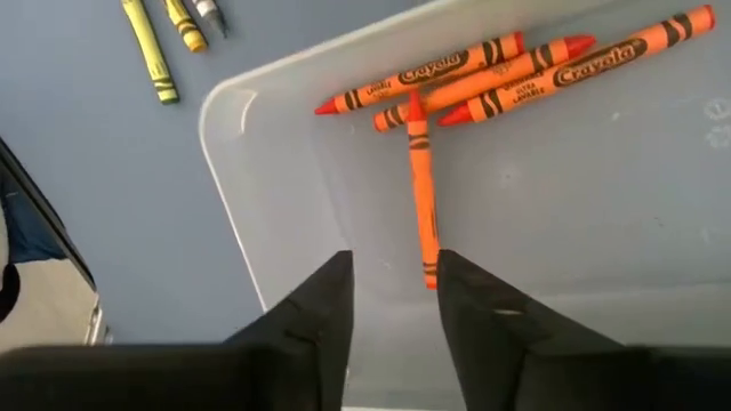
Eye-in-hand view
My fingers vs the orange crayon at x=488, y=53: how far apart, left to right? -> 0.036 m right or so.
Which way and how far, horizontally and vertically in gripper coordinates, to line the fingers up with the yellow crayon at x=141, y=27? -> It's 0.124 m left and 0.074 m up in the gripper's frame.
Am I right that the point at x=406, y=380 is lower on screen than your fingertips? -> Yes.
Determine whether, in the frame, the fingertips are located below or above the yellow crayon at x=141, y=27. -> The fingertips appear below the yellow crayon at x=141, y=27 in the frame.
